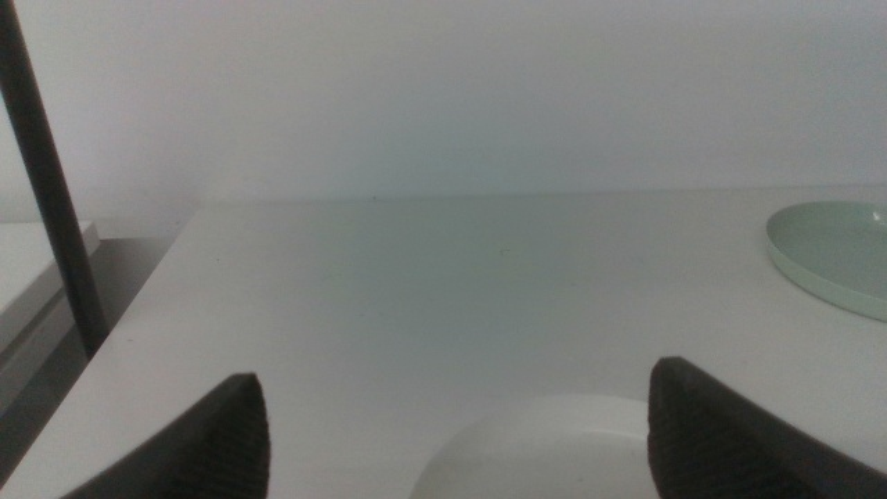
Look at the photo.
How far apart sideways are the gripper tips and the dark rod, and in what direction?
A) 26.6 centimetres right
B) 26.6 centimetres left
-> B)
What's the camera depth reading for the dark rod?
A) 19.8 centimetres
B) 39.9 centimetres
-> B)
